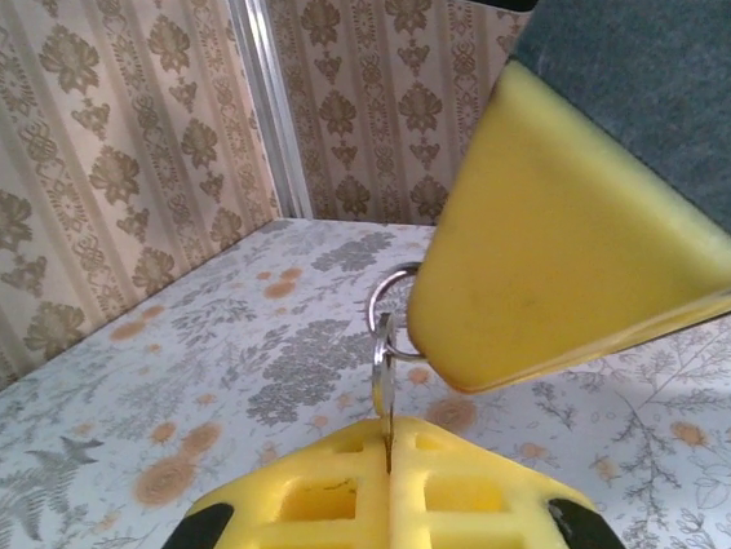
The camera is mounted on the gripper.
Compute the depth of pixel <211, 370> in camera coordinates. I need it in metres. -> About 0.498 m
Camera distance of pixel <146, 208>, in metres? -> About 0.666 m
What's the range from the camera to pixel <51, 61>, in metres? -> About 0.547 m
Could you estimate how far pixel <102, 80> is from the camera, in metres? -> About 0.598 m
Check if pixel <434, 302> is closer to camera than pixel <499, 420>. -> Yes
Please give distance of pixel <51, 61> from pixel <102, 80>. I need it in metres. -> About 0.059 m
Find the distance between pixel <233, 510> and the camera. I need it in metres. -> About 0.064 m
